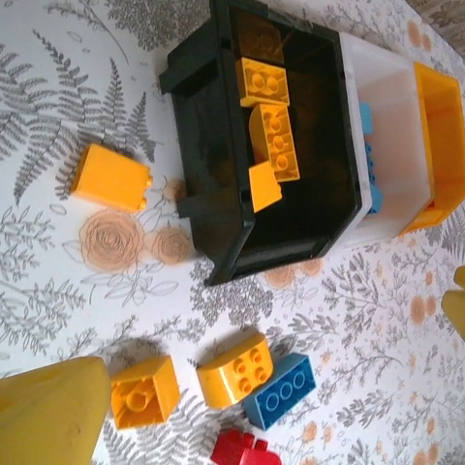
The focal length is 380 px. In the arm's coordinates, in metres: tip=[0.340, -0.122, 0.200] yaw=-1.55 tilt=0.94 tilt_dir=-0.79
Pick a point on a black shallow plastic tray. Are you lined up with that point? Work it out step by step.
Black shallow plastic tray: pixel (184, 73)
Spot straight below the gripper: (77, 323)
Offset right in the image ~ 0.041 m
Offset up in the image ~ 0.158 m
Image right, in the arm's axes = (cos(yaw), sin(yaw)) = (cos(-1.55), sin(-1.55)) = (0.021, -1.000)
Image up, in the arm's axes = (-sin(yaw), cos(yaw)) = (1.000, 0.021)
Move = offset right * image right + offset up * image up = 0.041 * (0.021, -1.000) + 0.158 * (1.000, 0.021) = (0.159, -0.038) m
Goal = tip + move = (0.340, -0.122) + (0.159, -0.038) = (0.499, -0.160) m
Distance to move = sqrt(0.159**2 + (-0.038)**2) = 0.163 m
Lined up (within 0.02 m)? 0.163 >= 0.02, so no
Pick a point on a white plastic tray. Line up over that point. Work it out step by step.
White plastic tray: pixel (402, 126)
Spot straight below the gripper: (77, 323)
Offset right in the image ~ 0.274 m
Offset up in the image ~ 0.182 m
Image right, in the arm's axes = (cos(yaw), sin(yaw)) = (cos(-1.55), sin(-1.55)) = (0.021, -1.000)
Image up, in the arm's axes = (-sin(yaw), cos(yaw)) = (1.000, 0.021)
Move = offset right * image right + offset up * image up = 0.274 * (0.021, -1.000) + 0.182 * (1.000, 0.021) = (0.188, -0.270) m
Goal = tip + move = (0.340, -0.122) + (0.188, -0.270) = (0.528, -0.392) m
Distance to move = sqrt(0.188**2 + (-0.270)**2) = 0.329 m
Lined up already (within 0.02 m)? 0.329 >= 0.02, so no
